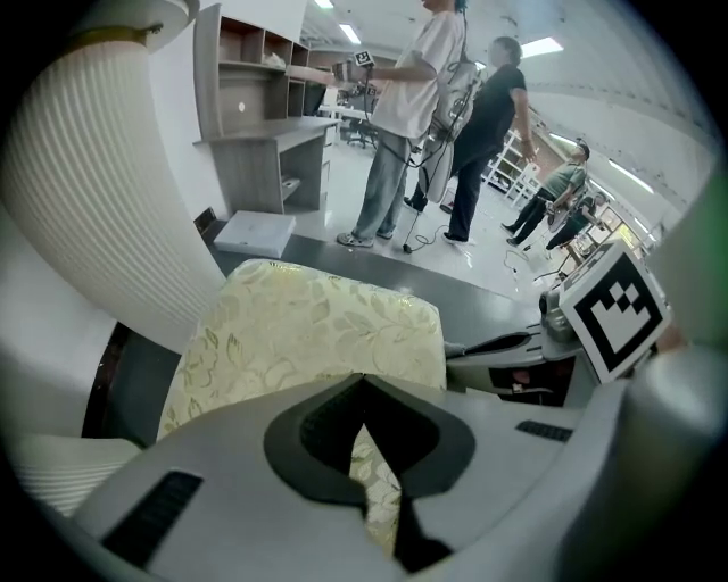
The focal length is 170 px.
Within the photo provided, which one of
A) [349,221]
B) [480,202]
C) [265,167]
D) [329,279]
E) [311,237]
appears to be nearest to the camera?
[329,279]

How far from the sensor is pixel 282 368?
4.69 inches

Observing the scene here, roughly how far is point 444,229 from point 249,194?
1862mm

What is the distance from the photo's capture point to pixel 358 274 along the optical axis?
748mm

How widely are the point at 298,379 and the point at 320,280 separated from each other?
0.316 feet

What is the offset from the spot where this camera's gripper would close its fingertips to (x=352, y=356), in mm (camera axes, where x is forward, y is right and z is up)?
(26, -17, -1)

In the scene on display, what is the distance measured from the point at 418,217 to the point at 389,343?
6.420ft

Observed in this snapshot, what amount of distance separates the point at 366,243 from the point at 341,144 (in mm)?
3459

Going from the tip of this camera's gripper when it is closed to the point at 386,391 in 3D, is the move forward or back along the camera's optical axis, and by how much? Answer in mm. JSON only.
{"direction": "back", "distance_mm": 27}

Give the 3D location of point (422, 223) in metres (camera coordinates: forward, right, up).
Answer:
(1.754, 0.650, 0.741)

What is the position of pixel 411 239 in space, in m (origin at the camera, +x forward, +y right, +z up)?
(1.535, 0.448, 0.483)

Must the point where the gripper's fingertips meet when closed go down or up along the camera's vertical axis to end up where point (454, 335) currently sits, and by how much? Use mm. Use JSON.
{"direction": "down", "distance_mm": 137}

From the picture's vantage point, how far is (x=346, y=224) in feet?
4.819

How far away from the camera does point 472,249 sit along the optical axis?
1705 mm

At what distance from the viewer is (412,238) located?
61.05 inches

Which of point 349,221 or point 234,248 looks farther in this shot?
point 349,221

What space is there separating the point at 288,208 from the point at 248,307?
62.76 inches

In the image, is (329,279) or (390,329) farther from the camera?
(329,279)

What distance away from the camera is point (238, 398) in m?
0.099

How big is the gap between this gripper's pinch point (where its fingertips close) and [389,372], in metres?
0.032

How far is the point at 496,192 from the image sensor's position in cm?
377.1

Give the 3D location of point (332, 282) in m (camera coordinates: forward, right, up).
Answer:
(0.176, -0.031, 0.009)

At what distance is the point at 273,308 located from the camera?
144 millimetres

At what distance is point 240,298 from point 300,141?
0.995 meters

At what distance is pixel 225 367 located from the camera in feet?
0.355

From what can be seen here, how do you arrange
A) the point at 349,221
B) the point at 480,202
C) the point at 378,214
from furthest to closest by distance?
the point at 480,202 > the point at 349,221 > the point at 378,214

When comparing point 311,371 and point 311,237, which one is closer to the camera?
point 311,371
